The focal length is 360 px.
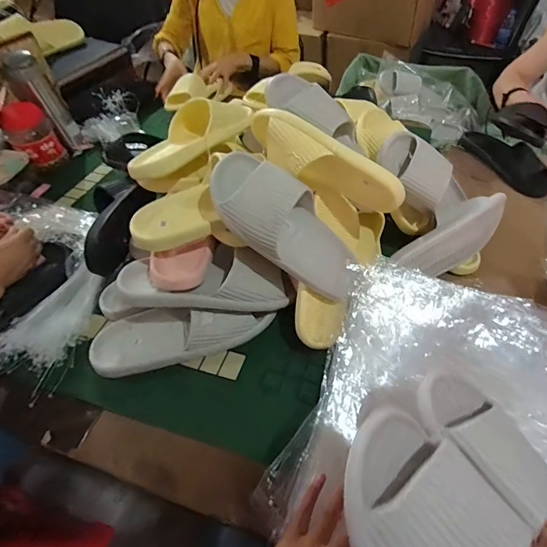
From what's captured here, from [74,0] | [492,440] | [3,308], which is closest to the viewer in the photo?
[492,440]

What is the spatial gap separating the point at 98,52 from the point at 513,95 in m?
1.179

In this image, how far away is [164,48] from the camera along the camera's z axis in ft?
3.667

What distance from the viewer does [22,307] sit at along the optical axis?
0.634 m

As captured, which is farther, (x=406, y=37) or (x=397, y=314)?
(x=406, y=37)

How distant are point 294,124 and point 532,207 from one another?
594 mm

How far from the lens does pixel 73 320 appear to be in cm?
62.8

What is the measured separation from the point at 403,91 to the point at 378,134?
1.640ft

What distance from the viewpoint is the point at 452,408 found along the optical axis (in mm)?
355

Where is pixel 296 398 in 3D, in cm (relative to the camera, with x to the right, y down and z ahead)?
(3.8, 17.5, 53.6)

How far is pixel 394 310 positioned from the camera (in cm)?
51.3

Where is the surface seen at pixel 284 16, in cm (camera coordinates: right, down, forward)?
(3.7, -82.7, 107.0)

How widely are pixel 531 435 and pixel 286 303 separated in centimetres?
36.2

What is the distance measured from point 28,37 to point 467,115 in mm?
1130

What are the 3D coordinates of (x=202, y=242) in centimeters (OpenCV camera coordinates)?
(-10.6, -5.1, 58.2)

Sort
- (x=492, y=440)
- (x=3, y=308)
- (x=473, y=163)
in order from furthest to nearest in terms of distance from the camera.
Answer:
(x=473, y=163) > (x=3, y=308) > (x=492, y=440)

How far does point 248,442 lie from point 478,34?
2098 millimetres

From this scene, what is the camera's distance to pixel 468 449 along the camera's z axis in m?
0.316

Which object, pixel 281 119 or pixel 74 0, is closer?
pixel 281 119

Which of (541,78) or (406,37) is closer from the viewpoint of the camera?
(541,78)

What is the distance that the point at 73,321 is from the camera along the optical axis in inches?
24.70

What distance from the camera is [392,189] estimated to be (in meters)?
0.477

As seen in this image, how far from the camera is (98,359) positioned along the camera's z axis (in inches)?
22.85
